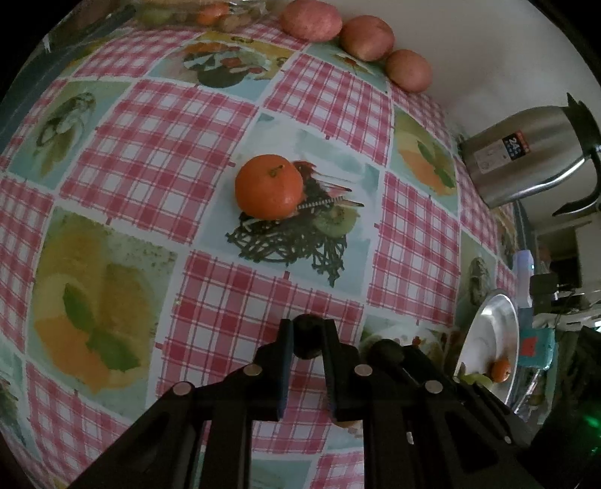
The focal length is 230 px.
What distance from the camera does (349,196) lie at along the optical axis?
171mm

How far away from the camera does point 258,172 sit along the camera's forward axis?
0.114 metres

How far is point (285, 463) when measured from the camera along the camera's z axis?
122 millimetres

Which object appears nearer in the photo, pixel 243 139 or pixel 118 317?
pixel 118 317

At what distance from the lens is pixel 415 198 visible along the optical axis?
0.201m

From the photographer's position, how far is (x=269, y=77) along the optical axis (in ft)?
0.521

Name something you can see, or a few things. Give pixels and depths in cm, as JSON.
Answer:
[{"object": "orange", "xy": [269, 186], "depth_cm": 11.6}, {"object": "small dark round fruit", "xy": [306, 340], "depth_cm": 12.5}, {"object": "plate", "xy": [488, 338], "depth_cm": 23.3}]

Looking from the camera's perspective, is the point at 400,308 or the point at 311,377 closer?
the point at 311,377

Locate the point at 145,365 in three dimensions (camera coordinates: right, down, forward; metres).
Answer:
(-0.094, 0.060, 0.103)

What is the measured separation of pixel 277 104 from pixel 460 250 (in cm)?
24.3

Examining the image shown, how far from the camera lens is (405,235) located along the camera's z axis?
187 millimetres

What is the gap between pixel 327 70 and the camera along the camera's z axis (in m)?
0.187

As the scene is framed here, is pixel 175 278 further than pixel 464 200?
No

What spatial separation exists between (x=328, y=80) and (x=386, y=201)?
0.476 ft

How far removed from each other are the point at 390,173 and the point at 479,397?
200 millimetres

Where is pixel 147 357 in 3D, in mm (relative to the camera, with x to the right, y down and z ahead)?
(-93, 55, 105)

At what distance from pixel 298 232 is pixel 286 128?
86mm

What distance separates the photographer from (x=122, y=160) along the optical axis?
11.0 centimetres
